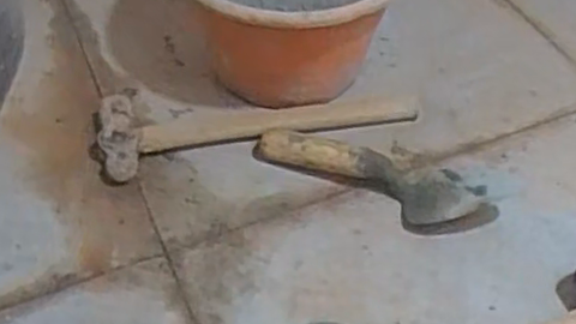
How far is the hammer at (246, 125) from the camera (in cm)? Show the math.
Opposite edges: (101, 163), (413, 97)
Real span across the view ≈ 31.4 cm
Apparent span = sqrt((413 - 101)^2 + (163 - 97)^2) = 319 px
Focal length ≈ 830 px
Depth = focal length * real span / apparent span = 830 * 31.4 / 319 = 81.7 cm
